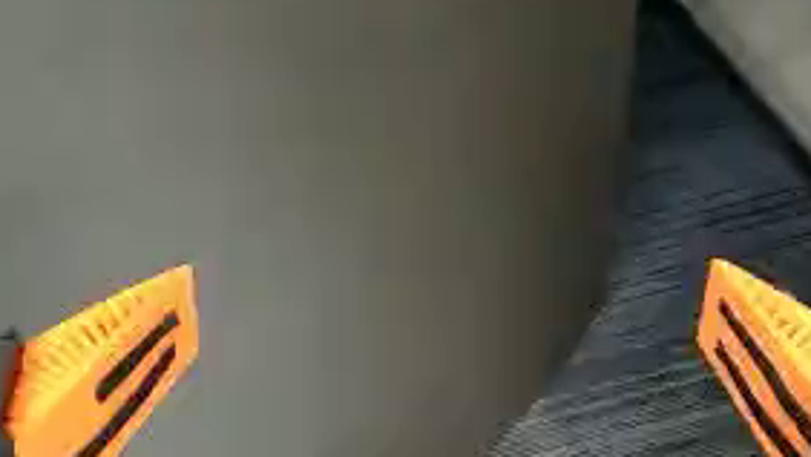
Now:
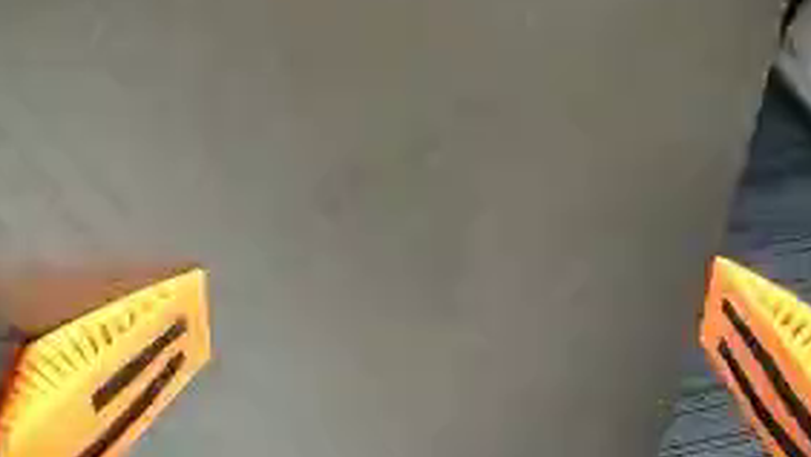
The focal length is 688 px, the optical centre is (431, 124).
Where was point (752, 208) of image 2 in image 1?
[654, 115]
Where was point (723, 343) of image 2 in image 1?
on the gripper
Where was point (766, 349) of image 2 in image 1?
on the gripper
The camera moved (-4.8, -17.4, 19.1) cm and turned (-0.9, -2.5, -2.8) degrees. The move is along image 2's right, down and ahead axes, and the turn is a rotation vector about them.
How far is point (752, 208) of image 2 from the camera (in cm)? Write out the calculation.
In image 1: (654, 115)
Lens distortion: small
Without the rotation = (654, 115) rotated by (0.9, 2.5, 2.8) degrees = (688, 116)
Disparity in y = 116 - 208 = -92 px
Pixels from centre = 116 - 124 = -8 px
Depth = (focal length * move down - pixels from centre * move ahead) / disparity = (688 * (-17.4) - (-8) * 19.1) / (-92) = (-11971.2 - (-152.8)) / (-92) = -11818.4 / (-92) = 128.5 cm
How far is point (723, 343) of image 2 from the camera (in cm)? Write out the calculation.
In image 1: it moves with the camera, so can't triangulate
Depth ≈ 17.3 cm
